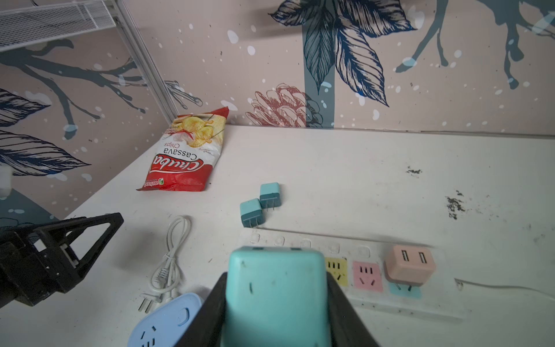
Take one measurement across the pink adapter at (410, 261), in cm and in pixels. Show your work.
Physical span ≈ 4.5 cm
Edge pixels: (408, 284), (412, 245)
Span in the image = √((412 - 408)² + (284 - 245)²) = 39 px
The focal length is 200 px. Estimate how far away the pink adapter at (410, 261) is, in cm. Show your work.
Distance = focal length · physical span / span in the image = 200 · 4.5 / 39 = 23.1 cm
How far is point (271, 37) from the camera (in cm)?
52.3
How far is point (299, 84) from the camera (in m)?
0.57
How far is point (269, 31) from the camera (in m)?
0.52
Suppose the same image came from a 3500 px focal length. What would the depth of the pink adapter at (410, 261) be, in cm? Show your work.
Distance = focal length · physical span / span in the image = 3500 · 4.5 / 39 = 403.8 cm
